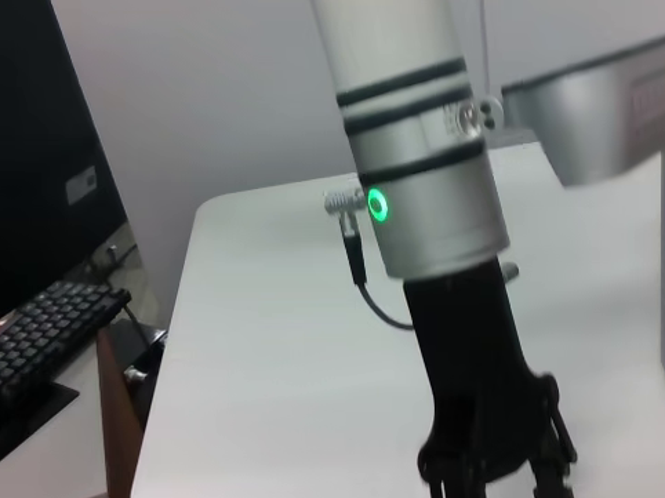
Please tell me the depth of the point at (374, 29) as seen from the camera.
~32.2 centimetres
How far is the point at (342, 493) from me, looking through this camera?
~48.4 centimetres
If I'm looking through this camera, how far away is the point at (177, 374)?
~61.3 centimetres
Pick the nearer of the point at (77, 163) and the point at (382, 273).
the point at (382, 273)
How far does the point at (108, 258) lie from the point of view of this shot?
~221.7 centimetres
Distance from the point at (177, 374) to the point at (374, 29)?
~36.4 centimetres
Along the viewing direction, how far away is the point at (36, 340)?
~102.5 centimetres
